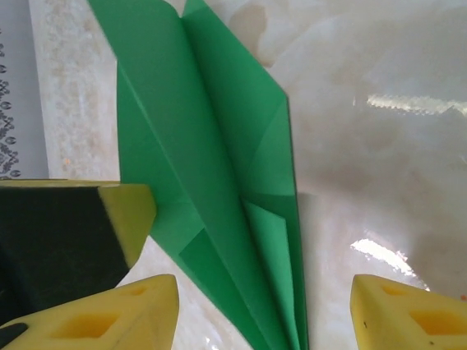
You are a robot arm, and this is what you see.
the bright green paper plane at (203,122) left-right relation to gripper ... left
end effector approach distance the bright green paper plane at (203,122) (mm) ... 73
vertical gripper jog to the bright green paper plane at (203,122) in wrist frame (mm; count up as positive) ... 27
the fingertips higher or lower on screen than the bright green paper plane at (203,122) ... lower
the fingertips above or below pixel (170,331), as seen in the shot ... above
